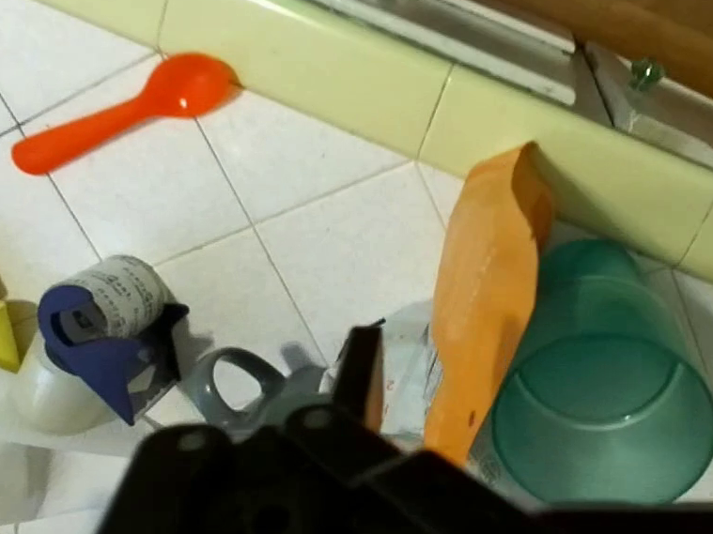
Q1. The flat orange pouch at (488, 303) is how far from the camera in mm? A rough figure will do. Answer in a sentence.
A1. The range from the camera to the flat orange pouch at (488, 303) is 230 mm.

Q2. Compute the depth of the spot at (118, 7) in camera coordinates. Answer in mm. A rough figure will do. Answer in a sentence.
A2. The distance from the camera to the spot at (118, 7) is 390 mm.

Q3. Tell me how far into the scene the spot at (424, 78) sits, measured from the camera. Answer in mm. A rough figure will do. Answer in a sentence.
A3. Measured from the camera, the spot at (424, 78) is 359 mm away.

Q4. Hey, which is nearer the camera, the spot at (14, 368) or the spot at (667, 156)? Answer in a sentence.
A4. In this photo, of the spot at (14, 368) and the spot at (667, 156), the one closer to the camera is the spot at (667, 156).

